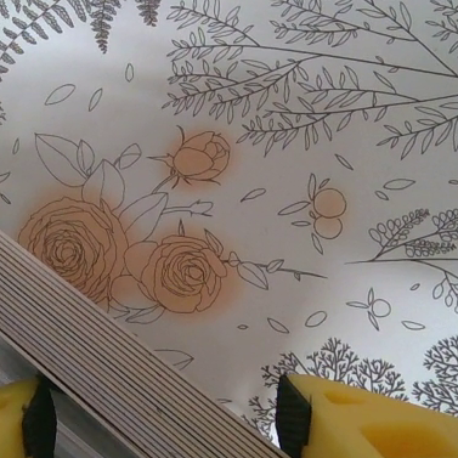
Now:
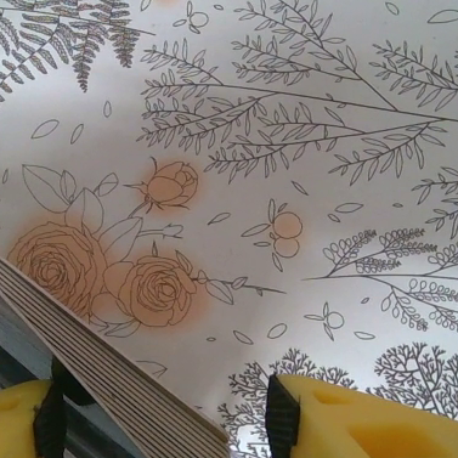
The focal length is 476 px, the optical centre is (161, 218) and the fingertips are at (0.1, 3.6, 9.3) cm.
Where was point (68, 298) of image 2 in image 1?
[85, 280]
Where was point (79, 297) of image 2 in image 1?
[97, 279]
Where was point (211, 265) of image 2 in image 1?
[244, 246]
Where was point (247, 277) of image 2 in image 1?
[283, 260]
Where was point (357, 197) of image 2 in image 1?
[409, 172]
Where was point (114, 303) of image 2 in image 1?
[136, 286]
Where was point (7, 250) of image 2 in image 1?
[19, 227]
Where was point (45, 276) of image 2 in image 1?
[60, 256]
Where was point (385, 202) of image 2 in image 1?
[440, 178]
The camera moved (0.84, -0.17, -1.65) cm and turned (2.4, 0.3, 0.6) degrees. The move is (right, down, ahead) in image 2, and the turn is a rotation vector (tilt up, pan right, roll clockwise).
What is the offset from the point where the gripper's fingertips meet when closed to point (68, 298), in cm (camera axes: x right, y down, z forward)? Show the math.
In image 1: (85, 280)
Lens distortion: small
Corrected for the turn = (85, 280) rotated by (-2.4, -0.3, -0.6) degrees = (83, 301)
Parallax in x = 83 − 68 = 15 px
Pixels from centre = 83 − 161 = -78 px
Depth = (focal length × move right − pixels from centre × move ahead) ÷ parallax = (476 × 0.84 − (-78) × (-1.65)) ÷ 15 = (399.84 − 128.7) ÷ 15 = 271.14 ÷ 15 = 18.1 cm
Right of the camera = (x − centre x) × depth ÷ focal length = (68 − 161) × 18.1 ÷ 476 = -3.5 cm
Down from the camera = (y − centre y) × depth ÷ focal length = (298 − 218) × 18.1 ÷ 476 = 3.0 cm
From the fingertips = (right, down, depth) − fingertips = (-3.5, 3.0, 18.1) − (0.1, 3.6, 9.3) = (-3.6, -0.6, 8.8) cm
Is that point where the fingertips would close? no
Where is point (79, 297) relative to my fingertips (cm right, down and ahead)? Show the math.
In image 1: (97, 279)
Lens distortion: small
Corrected for the turn = (97, 279) rotated by (-2.4, -0.3, -0.6) degrees = (95, 300)
Parallax in x = 95 − 79 = 16 px
Pixels from centre = 95 − 161 = -66 px
Depth = (focal length × move right − pixels from centre × move ahead) ÷ parallax = (476 × 0.84 − (-66) × (-1.65)) ÷ 16 = (399.84 − 108.9) ÷ 16 = 290.94 ÷ 16 = 18.2 cm
Right of the camera = (x − centre x) × depth ÷ focal length = (79 − 161) × 18.2 ÷ 476 = -3.1 cm
Down from the camera = (y − centre y) × depth ÷ focal length = (297 − 218) × 18.2 ÷ 476 = 3.0 cm
From the fingertips = (right, down, depth) − fingertips = (-3.1, 3.0, 18.2) − (0.1, 3.6, 9.3) = (-3.2, -0.6, 8.9) cm
Is that point where the fingertips would close? no
